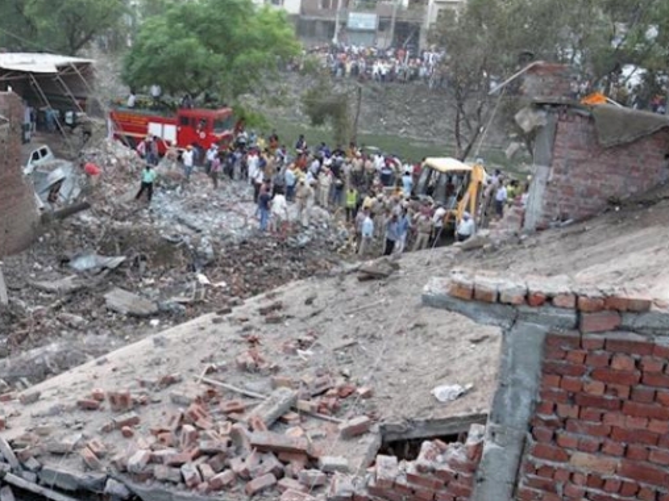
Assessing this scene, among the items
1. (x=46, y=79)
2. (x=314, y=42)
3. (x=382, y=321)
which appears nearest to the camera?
(x=382, y=321)

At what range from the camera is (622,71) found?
24.1 meters

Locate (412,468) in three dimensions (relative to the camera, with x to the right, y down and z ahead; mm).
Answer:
(405, 1194, 4628)

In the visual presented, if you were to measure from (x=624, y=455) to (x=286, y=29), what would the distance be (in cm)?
2421

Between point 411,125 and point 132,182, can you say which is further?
point 411,125

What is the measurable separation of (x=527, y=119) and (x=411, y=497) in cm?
502

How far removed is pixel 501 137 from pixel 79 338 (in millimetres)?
23374

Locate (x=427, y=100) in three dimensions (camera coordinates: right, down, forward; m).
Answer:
(4.15, -7.03, 39.29)

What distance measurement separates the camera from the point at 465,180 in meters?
19.4

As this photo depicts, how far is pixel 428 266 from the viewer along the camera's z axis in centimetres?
913

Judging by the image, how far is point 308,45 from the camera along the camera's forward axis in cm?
5247

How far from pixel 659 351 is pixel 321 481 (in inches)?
89.6

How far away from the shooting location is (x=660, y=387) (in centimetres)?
393

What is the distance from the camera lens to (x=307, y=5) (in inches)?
2146

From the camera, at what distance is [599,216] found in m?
8.82

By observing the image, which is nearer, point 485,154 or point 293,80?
point 485,154

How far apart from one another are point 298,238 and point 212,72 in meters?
10.2

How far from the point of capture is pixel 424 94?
3971 cm

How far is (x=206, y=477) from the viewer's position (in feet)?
18.0

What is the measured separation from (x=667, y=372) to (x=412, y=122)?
34585mm

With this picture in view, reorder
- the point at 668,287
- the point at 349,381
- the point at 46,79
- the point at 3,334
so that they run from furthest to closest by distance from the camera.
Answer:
1. the point at 46,79
2. the point at 3,334
3. the point at 349,381
4. the point at 668,287

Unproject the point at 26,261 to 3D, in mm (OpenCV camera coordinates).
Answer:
(-5867, 207, 14870)

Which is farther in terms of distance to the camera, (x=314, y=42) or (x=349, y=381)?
(x=314, y=42)
